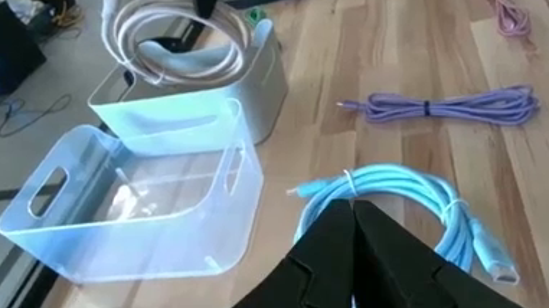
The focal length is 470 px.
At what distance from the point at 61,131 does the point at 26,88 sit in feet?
2.975

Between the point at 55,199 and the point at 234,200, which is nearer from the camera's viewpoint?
the point at 234,200

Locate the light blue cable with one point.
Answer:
[402, 196]

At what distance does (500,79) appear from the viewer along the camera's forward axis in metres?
0.446

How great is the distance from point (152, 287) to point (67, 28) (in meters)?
4.227

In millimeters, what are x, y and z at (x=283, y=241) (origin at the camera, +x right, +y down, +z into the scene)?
(8, 72, 390)

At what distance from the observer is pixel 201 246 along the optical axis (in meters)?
0.361

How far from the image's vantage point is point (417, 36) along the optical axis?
0.558 metres

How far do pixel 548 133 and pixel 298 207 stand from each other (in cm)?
22.1

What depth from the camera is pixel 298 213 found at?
15.99 inches

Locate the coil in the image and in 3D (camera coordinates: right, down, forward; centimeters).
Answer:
(186, 38), at (-13.7, -18.3, 74.6)

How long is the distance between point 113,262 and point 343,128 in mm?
246

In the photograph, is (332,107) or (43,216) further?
(332,107)

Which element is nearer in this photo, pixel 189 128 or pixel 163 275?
pixel 163 275

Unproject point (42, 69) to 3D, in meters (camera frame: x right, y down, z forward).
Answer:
(-1.680, -0.615, 3.520)

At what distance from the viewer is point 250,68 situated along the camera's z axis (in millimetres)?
466

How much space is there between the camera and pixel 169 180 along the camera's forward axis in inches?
19.69

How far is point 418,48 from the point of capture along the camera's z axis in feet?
1.768

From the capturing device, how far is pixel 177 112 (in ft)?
1.553
